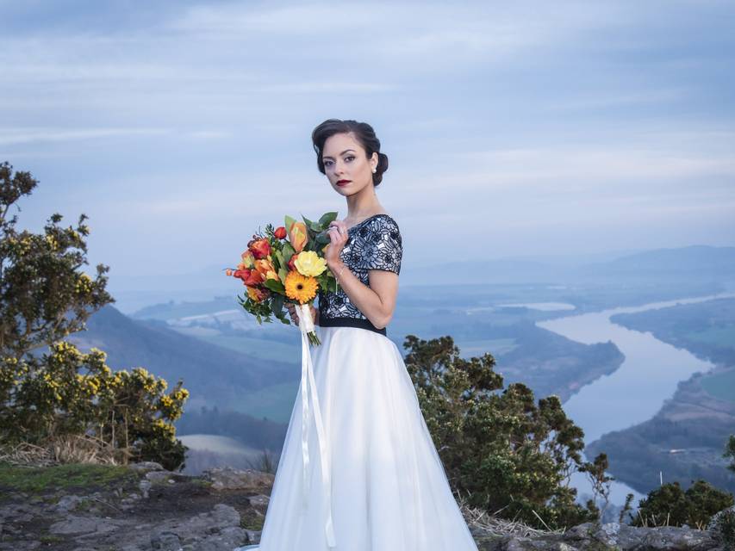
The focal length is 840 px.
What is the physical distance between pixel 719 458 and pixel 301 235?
3.09 m

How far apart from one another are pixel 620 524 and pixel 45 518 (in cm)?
424

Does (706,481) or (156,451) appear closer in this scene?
(706,481)

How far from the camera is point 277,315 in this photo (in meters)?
4.37

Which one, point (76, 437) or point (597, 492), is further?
point (76, 437)

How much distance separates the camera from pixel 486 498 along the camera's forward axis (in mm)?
7035

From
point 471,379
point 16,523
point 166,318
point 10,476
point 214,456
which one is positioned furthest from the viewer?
point 166,318

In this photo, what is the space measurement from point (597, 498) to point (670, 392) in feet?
45.4

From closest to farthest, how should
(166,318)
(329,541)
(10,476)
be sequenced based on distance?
(329,541)
(10,476)
(166,318)

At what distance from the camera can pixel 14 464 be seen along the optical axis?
28.0ft

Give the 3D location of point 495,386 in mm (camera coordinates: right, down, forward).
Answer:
(1340, 1163, 8833)

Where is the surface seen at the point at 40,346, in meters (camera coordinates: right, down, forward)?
(-3.96, 0.86, 10.32)

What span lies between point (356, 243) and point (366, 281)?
201 millimetres

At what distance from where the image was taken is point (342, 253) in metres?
4.34

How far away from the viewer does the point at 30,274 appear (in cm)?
969

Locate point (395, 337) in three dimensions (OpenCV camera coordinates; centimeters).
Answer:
(33, 73, 1003)

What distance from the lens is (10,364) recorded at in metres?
9.70

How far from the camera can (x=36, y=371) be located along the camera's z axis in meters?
10.00

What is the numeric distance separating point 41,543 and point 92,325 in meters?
14.2

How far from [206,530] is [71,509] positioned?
128cm

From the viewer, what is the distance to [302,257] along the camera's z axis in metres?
4.02

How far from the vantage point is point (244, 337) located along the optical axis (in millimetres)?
25537

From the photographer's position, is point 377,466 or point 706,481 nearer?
point 377,466
